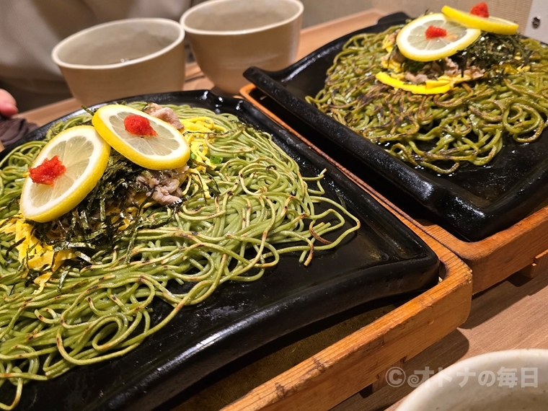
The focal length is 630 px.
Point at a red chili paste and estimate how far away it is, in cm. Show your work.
Pixel: (47, 171)
Edges: (30, 178), (63, 165)
Apparent size = sqrt((63 - 30)^2 + (178 - 165)^2) = 35 px
Physical size: about 2.0 cm
Distance = focal length * physical size / apparent size = 630 * 2.0 / 35 = 36.0 cm
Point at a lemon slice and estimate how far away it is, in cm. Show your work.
Pixel: (143, 145)
Edges: (94, 115), (187, 160)
Apparent size = sqrt((187 - 94)^2 + (160 - 115)^2) = 103 px
Physical size: about 6.0 cm
Distance = focal length * physical size / apparent size = 630 * 6.0 / 103 = 36.7 cm
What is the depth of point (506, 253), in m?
0.36
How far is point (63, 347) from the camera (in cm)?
31.6
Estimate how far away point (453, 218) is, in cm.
36.8
